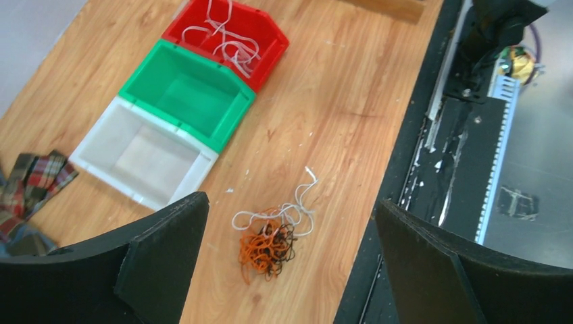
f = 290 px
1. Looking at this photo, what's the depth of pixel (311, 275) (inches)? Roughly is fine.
17 in
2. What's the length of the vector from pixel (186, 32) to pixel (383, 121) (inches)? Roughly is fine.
15 in
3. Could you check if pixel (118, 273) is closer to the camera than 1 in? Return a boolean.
false
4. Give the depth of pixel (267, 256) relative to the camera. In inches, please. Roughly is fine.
16 in
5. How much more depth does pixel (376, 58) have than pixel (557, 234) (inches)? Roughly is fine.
4 in
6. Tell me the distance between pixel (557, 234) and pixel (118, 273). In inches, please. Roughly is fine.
22 in
